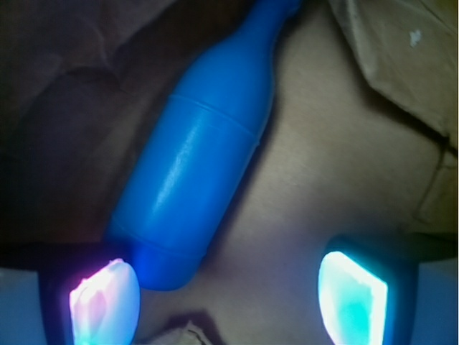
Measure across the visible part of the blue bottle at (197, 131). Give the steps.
Real size ≈ 3.2 cm
Edge pixels: (161, 114), (250, 157)
Size in pixels = √((250 − 161)² + (157 − 114)²) = 99 px
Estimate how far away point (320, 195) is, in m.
0.081
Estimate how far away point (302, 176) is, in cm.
8.4
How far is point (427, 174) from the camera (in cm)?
7.2
